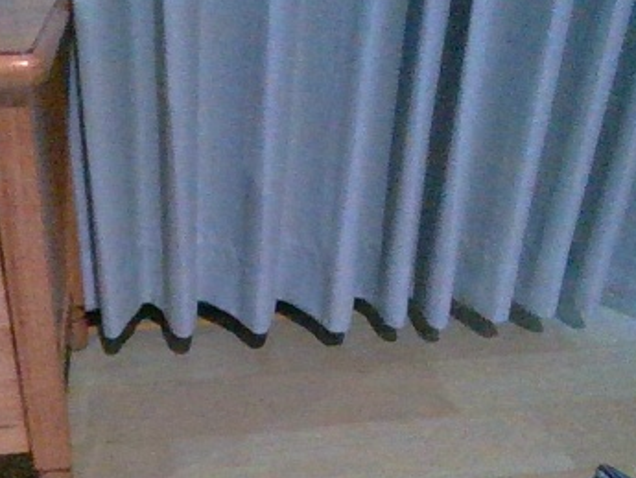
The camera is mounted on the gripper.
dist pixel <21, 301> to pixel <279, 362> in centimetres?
56.4 centimetres
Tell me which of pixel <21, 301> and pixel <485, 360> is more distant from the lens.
pixel <485, 360>
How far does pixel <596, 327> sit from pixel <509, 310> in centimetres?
20.6 centimetres
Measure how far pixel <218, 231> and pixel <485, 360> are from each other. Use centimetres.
46.4 centimetres
